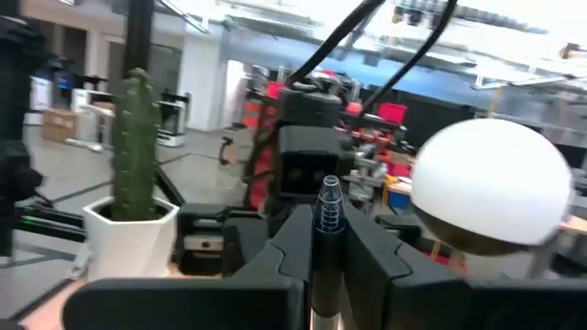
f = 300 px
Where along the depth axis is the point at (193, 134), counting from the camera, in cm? 556.3 centimeters
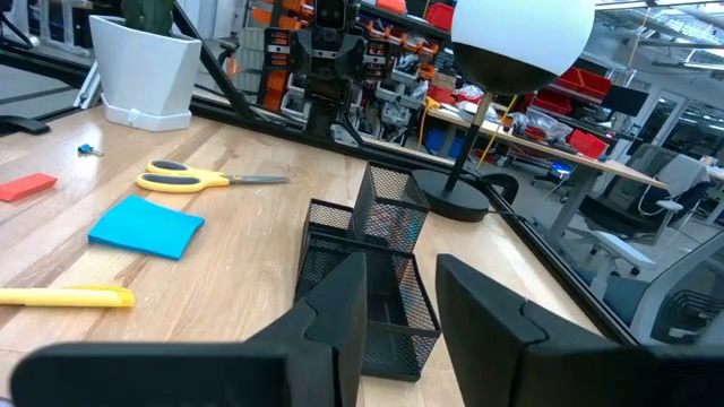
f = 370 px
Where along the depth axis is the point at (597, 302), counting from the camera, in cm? 45.3 centimeters
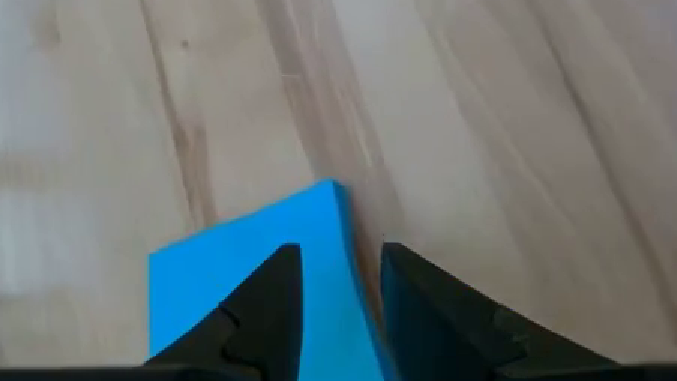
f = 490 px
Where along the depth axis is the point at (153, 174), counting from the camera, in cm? 17.6 centimeters
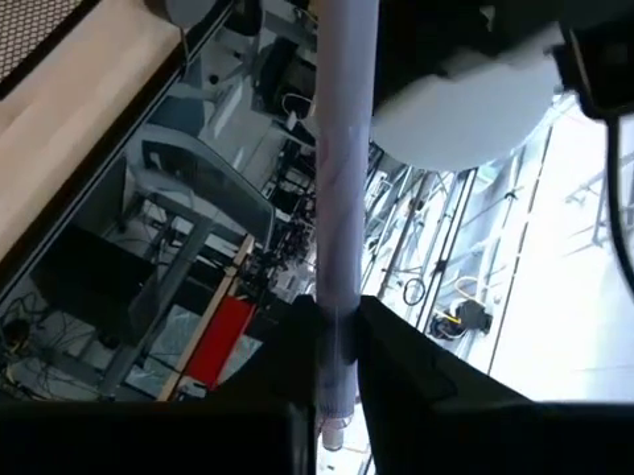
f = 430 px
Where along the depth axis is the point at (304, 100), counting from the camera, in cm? 323.2 centimeters
